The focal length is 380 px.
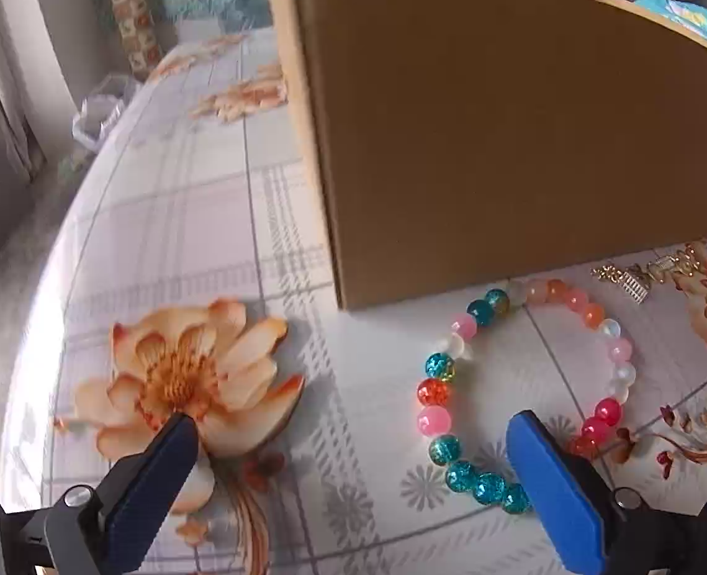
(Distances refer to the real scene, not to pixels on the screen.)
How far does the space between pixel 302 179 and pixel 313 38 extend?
0.442ft

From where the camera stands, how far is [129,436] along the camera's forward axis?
108 millimetres

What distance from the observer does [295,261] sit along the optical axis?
0.529ft

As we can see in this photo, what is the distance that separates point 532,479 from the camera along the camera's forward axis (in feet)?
0.280

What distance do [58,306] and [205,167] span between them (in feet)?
0.395

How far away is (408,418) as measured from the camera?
0.115 m

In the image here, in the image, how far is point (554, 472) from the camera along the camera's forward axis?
0.076m

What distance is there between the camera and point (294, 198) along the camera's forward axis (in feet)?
0.624

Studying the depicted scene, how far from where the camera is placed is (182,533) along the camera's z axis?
0.293 feet

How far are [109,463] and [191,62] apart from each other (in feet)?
1.633

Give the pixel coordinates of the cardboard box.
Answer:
[534,144]

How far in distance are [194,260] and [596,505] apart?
17.3cm

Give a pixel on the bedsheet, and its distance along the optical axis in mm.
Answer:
(223, 219), 181 mm

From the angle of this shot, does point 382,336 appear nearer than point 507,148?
No

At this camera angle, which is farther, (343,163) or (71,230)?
(71,230)

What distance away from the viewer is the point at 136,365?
0.127m

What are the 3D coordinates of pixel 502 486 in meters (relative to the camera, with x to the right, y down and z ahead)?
(0.044, 0.058, 0.095)

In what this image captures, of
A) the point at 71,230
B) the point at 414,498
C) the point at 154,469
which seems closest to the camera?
the point at 154,469

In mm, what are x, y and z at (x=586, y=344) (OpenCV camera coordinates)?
(91, 21, 128)
